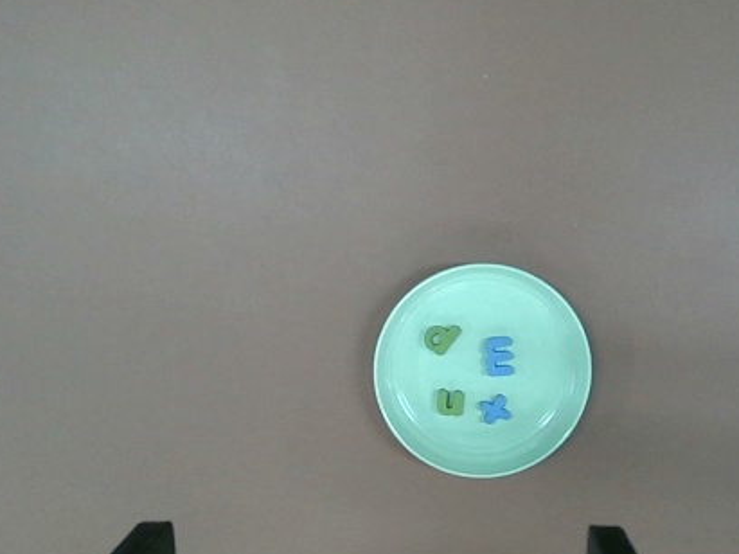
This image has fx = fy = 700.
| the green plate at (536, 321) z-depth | 65 centimeters. |
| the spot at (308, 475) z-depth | 68 centimeters. |
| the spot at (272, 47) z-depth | 65 centimeters. |
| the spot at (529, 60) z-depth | 64 centimeters. |
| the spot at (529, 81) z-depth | 64 centimeters. |
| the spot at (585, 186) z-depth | 64 centimeters. |
